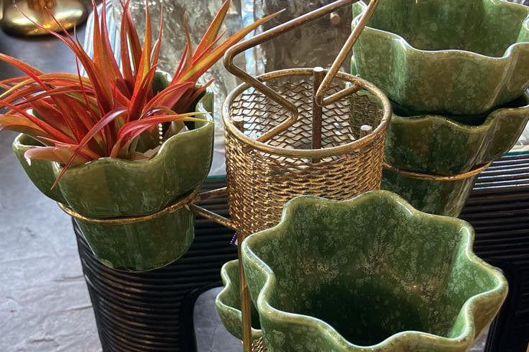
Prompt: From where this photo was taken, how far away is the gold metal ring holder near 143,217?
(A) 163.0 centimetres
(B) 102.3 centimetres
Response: (B)

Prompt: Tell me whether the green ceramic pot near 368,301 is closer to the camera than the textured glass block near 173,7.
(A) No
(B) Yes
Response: (B)

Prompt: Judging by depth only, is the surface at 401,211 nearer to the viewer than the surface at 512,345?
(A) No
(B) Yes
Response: (B)

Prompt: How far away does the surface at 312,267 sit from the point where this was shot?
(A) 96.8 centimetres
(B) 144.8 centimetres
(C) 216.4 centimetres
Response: (A)

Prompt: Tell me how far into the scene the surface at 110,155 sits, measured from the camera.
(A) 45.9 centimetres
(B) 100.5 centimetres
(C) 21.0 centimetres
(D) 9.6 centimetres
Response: (B)

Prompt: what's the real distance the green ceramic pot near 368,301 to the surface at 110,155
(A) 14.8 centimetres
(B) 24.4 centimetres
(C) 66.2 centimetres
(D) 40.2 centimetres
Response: (B)

